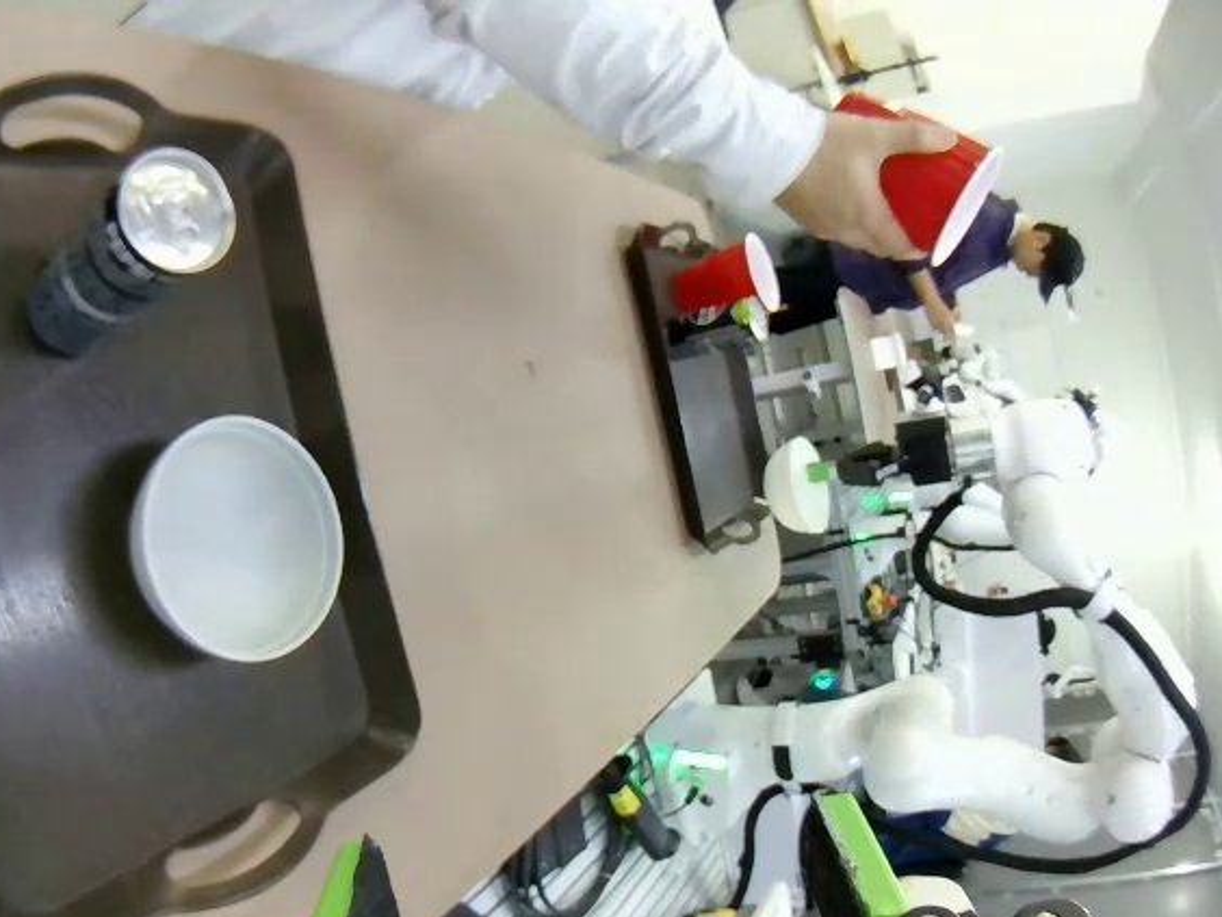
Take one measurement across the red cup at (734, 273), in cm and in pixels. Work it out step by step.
Real size: about 12.5 cm
Edge pixels: (674, 275), (774, 272)
Size in the image = sqrt((774 - 674)^2 + (275 - 272)^2) = 100 px
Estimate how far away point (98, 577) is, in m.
0.320
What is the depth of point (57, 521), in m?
0.305
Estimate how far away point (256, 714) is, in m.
0.388
